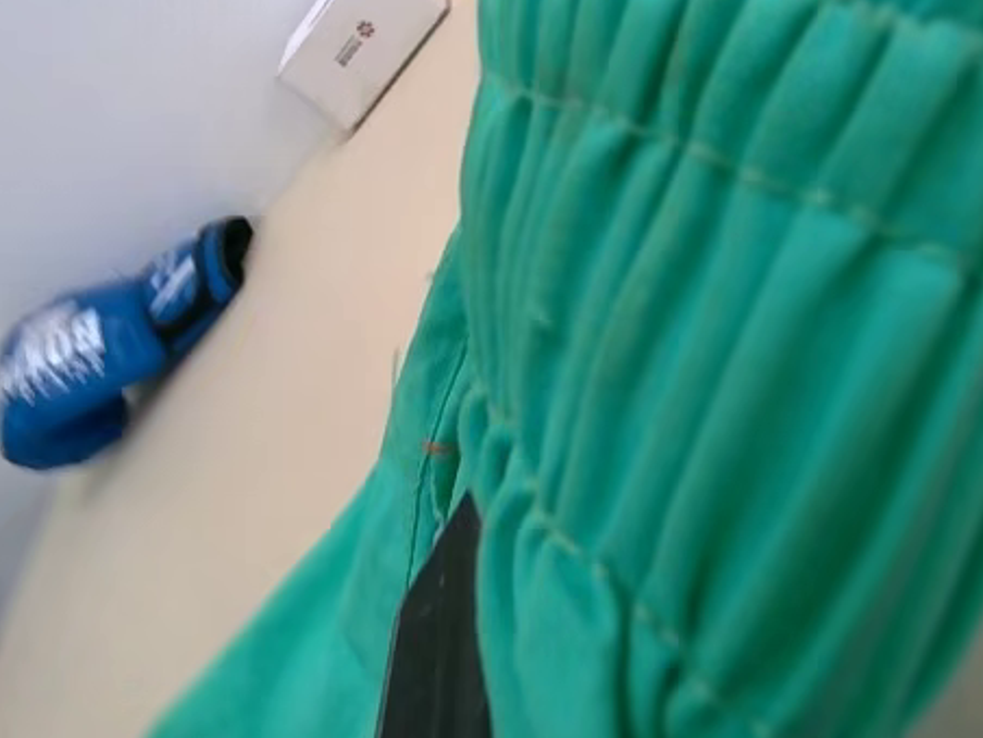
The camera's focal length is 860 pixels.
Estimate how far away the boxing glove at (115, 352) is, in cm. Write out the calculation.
True span ≈ 23.7 cm
Opposite edges: (1, 420), (241, 279)
Span in the image = √((241 − 1)² + (420 − 279)²) = 278 px
Depth = focal length × true span ÷ span in the image = 860 × 23.7 ÷ 278 = 73.3 cm
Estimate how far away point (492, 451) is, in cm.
7.2
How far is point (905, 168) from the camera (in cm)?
5.6
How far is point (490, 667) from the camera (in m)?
0.06
